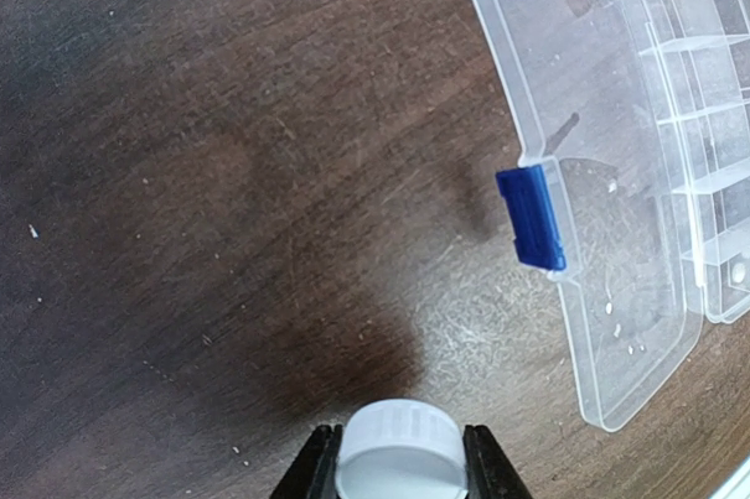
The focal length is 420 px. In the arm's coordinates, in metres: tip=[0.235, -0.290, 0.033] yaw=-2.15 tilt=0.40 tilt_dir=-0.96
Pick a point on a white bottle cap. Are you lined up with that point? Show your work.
White bottle cap: at (401, 467)
Where the gripper would land: (401, 447)
Error right in the picture ≈ -0.003 m
Error up in the picture ≈ 0.008 m (measured parallel to the ground, though from here the point appears below the landing spot)
Picture right, in the arm's axes = (cos(yaw), sin(yaw)) = (cos(-2.15), sin(-2.15)) = (-0.547, -0.837)
Picture up, in the arm's axes = (-sin(yaw), cos(yaw)) = (0.837, -0.547)
Move = error right × picture right + error up × picture up = -0.003 × (-0.547, -0.837) + 0.008 × (0.837, -0.547) = (0.008, -0.002) m
Goal = tip + move = (0.235, -0.290) + (0.008, -0.002) = (0.243, -0.292) m
Distance to move = √(0.008² + (-0.002)²) = 0.008 m
Lined up (within 0.02 m)? 0.008 < 0.02, so yes
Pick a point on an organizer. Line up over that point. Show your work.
Organizer: at (642, 191)
Where the gripper would land: (401, 447)
Error right in the picture ≈ 0.086 m
Error up in the picture ≈ 0.064 m
Picture right, in the arm's axes = (cos(yaw), sin(yaw)) = (cos(-2.15), sin(-2.15)) = (-0.547, -0.837)
Picture up, in the arm's axes = (-sin(yaw), cos(yaw)) = (0.837, -0.547)
Move = error right × picture right + error up × picture up = 0.086 × (-0.547, -0.837) + 0.064 × (0.837, -0.547) = (0.007, -0.107) m
Goal = tip + move = (0.235, -0.290) + (0.007, -0.107) = (0.242, -0.397) m
Distance to move = √(0.007² + (-0.107)²) = 0.107 m
Lined up before the move (within 0.02 m)? 0.107 ≥ 0.02, so no
